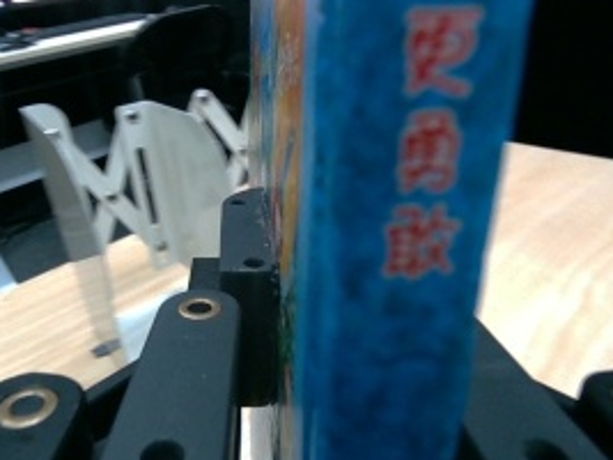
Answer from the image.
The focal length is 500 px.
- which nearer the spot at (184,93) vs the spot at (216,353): the spot at (216,353)
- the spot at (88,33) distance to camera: 159 centimetres
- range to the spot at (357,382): 5 centimetres
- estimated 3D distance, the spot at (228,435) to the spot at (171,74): 197 centimetres
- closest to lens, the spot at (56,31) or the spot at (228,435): the spot at (228,435)
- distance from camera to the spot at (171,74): 186 centimetres
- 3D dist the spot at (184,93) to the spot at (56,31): 50 centimetres
